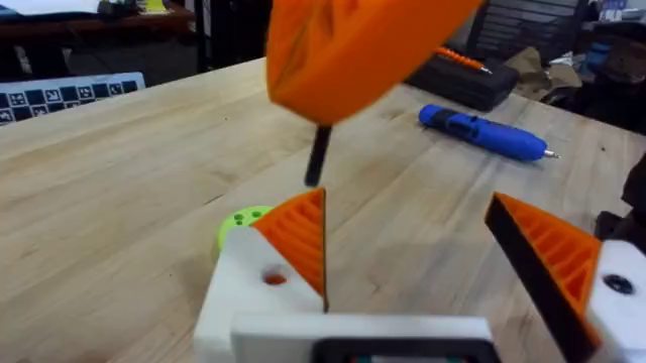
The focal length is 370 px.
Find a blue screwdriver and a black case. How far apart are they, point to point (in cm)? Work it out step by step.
Blue screwdriver: at (503, 139), depth ≈ 58.7 cm
Black case: at (471, 87), depth ≈ 73.8 cm
Difference across the image ≈ 12.5 cm
Depth difference = 73.8 - 58.7 = 15.1 cm
Distance = sqrt(difference across the image^2 + depth difference^2) = sqrt(12.5^2 + 15.1^2) = 19.6 cm
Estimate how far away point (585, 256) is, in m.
0.123
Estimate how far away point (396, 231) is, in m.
0.428
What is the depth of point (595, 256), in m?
0.120
